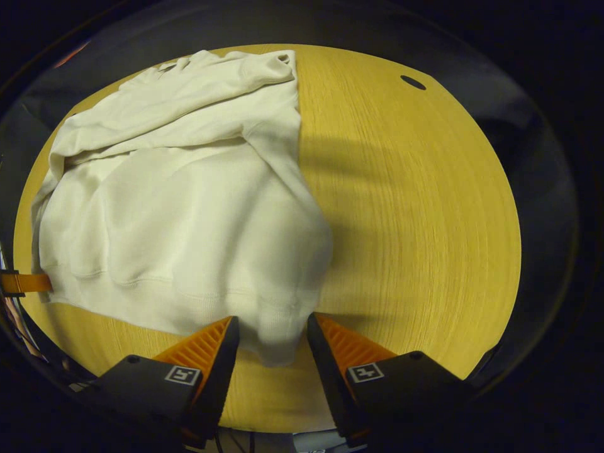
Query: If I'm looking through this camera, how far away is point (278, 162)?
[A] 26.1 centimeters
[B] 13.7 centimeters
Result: B
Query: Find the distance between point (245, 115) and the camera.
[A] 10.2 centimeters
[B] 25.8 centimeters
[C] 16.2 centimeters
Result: C
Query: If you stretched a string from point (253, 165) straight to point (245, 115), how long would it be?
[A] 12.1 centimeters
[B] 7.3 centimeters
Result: B
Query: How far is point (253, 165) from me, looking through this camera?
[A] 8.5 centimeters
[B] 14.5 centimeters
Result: B
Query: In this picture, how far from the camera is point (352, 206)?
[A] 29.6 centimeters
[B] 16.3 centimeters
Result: B
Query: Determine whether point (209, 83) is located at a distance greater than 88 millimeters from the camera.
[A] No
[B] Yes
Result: B
